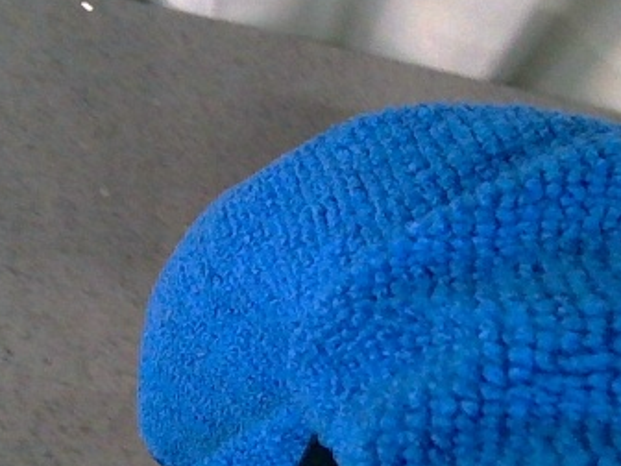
1. Calculate the distance from the spot at <487, 283> to the towel at <536, 389>. Answer in a sentence. Not visible? Then just say "null".
The vector from the spot at <487, 283> to the towel at <536, 389> has a length of 1 centimetre.
